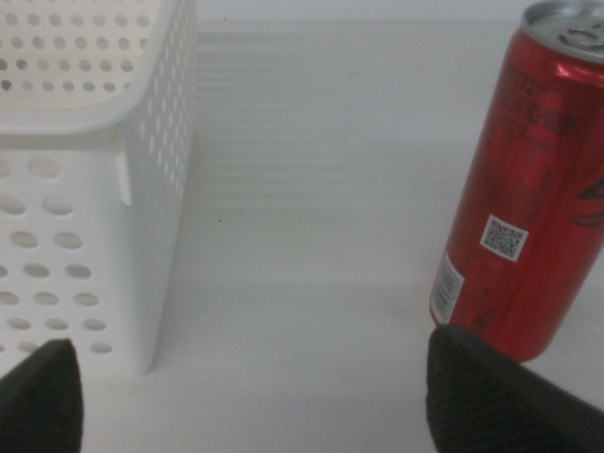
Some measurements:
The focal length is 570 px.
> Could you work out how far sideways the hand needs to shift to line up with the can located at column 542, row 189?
right: 104 millimetres
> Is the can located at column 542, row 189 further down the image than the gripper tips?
no
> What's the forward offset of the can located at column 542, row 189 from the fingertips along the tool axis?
about 97 millimetres
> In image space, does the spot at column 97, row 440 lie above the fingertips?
no
